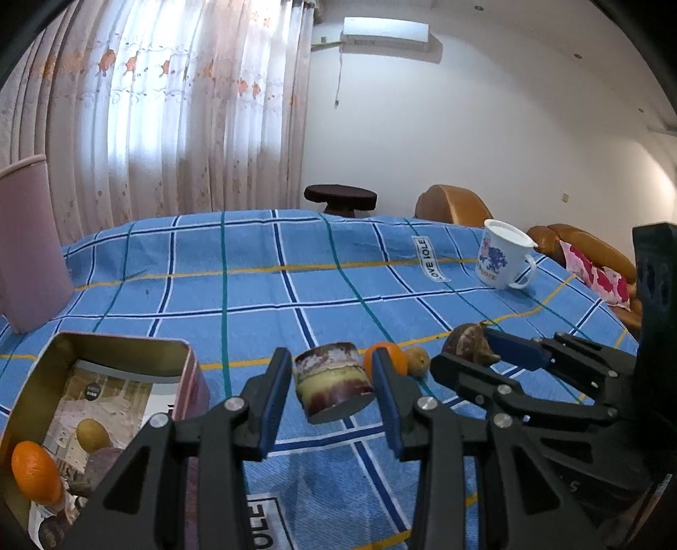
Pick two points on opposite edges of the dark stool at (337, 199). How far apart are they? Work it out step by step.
True span ≈ 59.1 cm
Edges: (303, 194), (375, 206)
Span in the image = sqrt((375 - 303)^2 + (206 - 194)^2) = 73 px
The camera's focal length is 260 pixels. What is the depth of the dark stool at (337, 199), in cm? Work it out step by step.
Depth = focal length * true span / span in the image = 260 * 59.1 / 73 = 210.5 cm
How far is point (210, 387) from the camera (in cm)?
17.5
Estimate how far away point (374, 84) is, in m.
1.856
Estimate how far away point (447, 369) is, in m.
0.125
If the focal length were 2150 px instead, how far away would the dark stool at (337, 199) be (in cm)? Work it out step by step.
Depth = focal length * true span / span in the image = 2150 * 59.1 / 73 = 1740.6 cm
